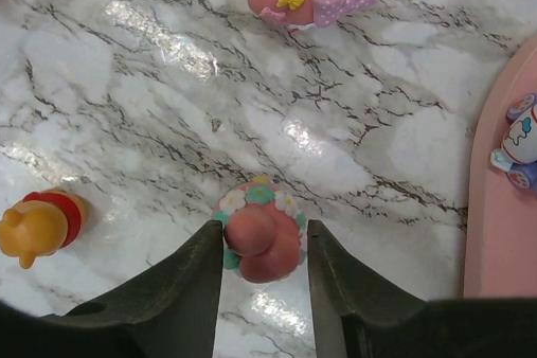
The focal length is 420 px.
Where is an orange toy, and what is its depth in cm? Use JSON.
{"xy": [43, 221], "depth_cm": 16.7}
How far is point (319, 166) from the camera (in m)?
0.219
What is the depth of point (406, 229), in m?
0.229
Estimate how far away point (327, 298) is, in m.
0.084
